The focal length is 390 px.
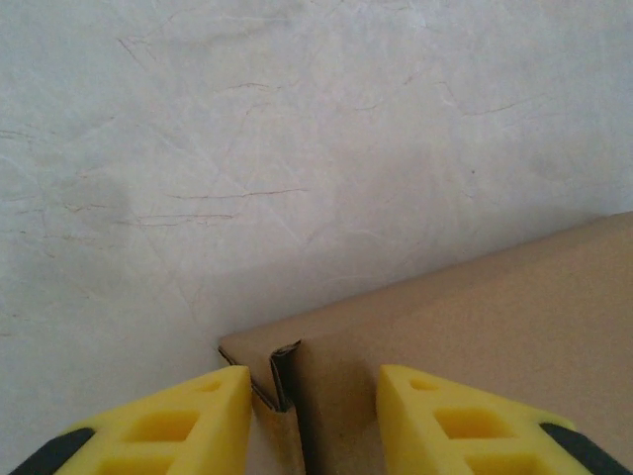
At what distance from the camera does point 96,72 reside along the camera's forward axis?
4.22 inches

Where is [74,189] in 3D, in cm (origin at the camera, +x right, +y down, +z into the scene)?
(-6.5, -1.4, 10.6)

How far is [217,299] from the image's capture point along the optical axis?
12.8 cm

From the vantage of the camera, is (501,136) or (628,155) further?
(628,155)

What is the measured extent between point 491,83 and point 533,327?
126mm

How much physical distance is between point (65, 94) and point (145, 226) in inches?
1.61

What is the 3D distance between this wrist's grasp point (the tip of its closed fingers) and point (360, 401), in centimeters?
1.2

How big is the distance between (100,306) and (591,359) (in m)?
0.18

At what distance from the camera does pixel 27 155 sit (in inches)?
3.94

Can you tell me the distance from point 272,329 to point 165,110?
7.4 cm

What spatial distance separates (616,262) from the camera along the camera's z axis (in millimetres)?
158

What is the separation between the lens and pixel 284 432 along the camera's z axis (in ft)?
0.29

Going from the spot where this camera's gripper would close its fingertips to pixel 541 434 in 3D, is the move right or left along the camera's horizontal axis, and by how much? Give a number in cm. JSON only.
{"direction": "right", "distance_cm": 3.5}

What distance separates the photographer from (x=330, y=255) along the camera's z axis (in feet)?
0.49

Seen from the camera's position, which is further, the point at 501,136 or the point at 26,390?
the point at 501,136

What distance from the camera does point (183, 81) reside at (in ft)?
0.39

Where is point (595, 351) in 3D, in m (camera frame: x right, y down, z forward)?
(0.112, 0.045, 0.152)

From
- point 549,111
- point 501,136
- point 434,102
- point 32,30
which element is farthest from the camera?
point 549,111

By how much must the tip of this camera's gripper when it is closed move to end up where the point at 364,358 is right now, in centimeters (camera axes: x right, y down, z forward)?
(1.2, -0.6, 0.3)

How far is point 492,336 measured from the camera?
0.397 feet

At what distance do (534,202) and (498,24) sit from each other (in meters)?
0.10

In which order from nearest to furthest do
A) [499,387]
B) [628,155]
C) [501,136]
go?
[499,387] → [501,136] → [628,155]

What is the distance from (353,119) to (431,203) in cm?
5.5

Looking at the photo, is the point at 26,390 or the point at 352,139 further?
the point at 352,139

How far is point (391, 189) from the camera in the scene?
164mm

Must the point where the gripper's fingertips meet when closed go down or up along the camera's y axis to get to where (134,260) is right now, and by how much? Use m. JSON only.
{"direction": "up", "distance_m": 0.029}

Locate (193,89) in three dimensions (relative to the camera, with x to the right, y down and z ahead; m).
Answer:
(-0.037, -0.047, 0.121)
